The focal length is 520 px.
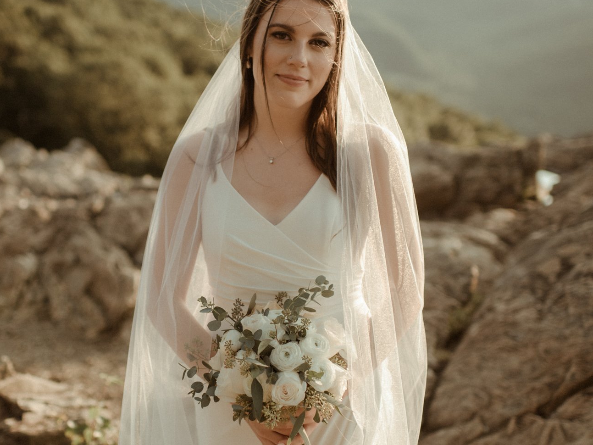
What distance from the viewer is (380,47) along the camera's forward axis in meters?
62.8

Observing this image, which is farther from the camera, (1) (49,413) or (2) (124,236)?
(2) (124,236)

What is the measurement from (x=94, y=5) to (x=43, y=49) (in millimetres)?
9520

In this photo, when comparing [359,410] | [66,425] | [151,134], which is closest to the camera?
[359,410]

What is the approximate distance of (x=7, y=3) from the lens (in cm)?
2093

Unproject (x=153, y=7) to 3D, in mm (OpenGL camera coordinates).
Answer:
(-9859, 14825, -35632)

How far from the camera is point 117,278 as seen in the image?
5.87m

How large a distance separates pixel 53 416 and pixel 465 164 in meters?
6.48

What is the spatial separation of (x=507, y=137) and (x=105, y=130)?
18.9 metres

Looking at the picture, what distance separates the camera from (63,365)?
552cm

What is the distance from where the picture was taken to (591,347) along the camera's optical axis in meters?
3.42

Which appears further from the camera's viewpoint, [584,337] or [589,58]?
[589,58]

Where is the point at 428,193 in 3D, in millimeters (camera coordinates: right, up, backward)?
(1881, 411, -7648)

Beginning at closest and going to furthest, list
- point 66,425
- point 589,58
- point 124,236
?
point 66,425, point 124,236, point 589,58

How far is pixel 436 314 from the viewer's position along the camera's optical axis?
4.53 metres

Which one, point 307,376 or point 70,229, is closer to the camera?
point 307,376

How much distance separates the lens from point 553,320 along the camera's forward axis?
3.69 meters

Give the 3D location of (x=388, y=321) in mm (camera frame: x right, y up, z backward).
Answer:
(399, -434, -2301)

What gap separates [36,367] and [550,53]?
62.4m

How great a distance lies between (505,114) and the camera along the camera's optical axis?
4922 cm

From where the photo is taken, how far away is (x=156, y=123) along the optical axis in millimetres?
19215

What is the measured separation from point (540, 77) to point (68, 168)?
178 feet

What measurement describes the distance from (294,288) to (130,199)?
192 inches
